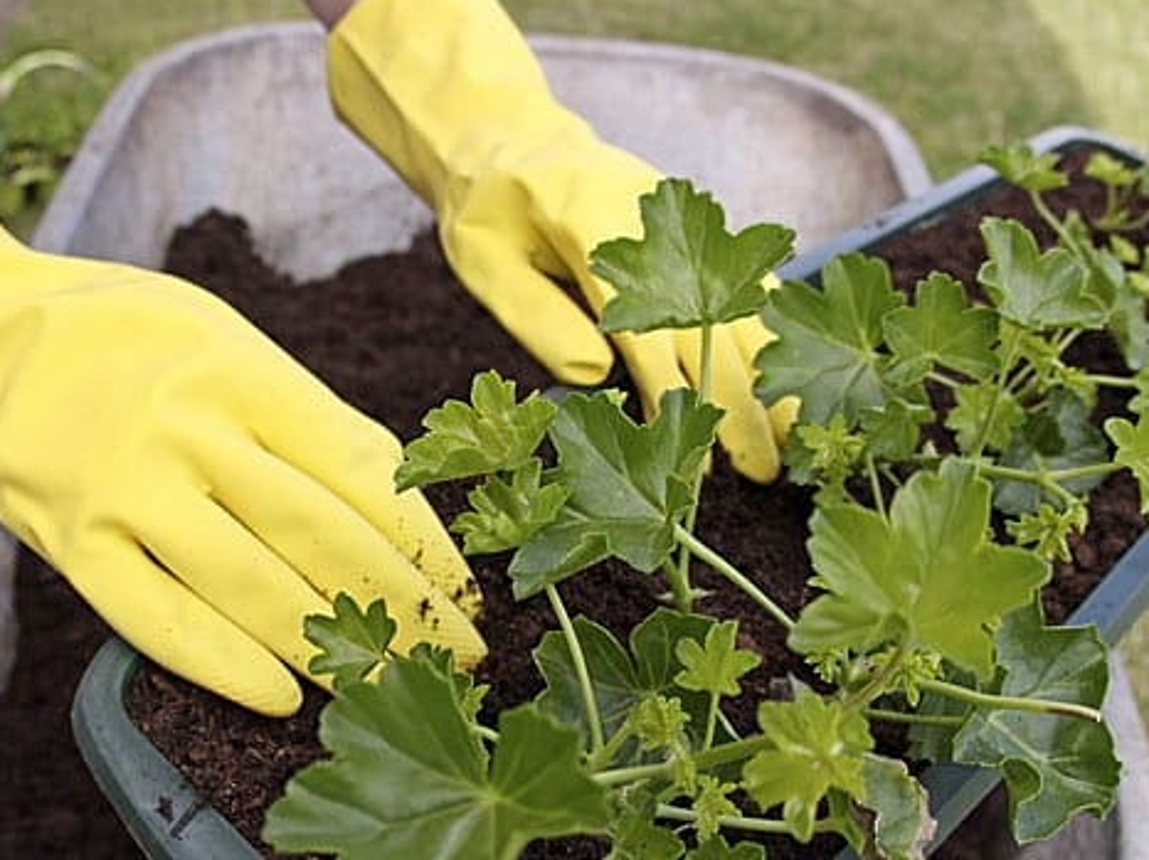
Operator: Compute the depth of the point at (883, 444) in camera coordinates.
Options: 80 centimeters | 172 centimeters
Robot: 80 centimeters
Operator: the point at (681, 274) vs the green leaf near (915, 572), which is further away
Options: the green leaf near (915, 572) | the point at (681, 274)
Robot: the point at (681, 274)
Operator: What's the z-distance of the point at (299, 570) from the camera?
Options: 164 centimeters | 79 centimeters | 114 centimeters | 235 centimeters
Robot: 79 centimeters
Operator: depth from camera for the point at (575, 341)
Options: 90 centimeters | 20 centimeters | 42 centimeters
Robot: 90 centimeters
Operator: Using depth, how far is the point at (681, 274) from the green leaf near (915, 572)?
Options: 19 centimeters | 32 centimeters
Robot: 19 centimeters
